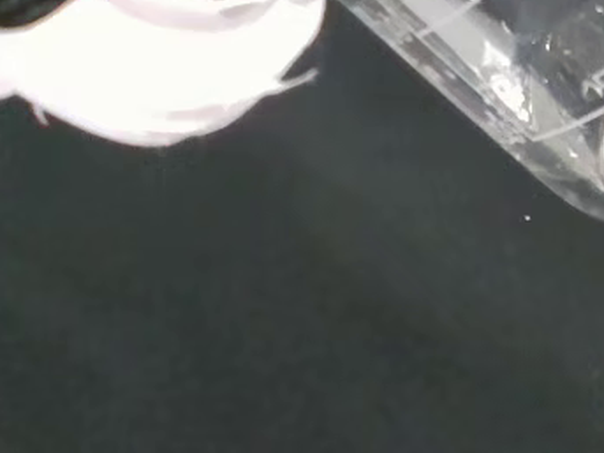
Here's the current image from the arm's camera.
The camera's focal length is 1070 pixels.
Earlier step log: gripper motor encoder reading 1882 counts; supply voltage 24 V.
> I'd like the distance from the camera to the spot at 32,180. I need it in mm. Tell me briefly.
Maybe 243 mm.
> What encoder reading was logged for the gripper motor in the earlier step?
1882 counts
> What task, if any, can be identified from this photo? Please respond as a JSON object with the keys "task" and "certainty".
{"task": "unclear; possibly handling an item on a surface", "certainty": "low"}
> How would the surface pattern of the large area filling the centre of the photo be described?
Plain and mostly uniform
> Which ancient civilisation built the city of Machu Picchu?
Machu Picchu was built by the Inca civilisation, although it dates from the fifteenth century rather than antiquity.
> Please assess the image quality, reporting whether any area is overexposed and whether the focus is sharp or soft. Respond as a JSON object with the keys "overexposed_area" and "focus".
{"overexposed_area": true, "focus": "soft"}
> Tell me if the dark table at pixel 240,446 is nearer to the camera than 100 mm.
No
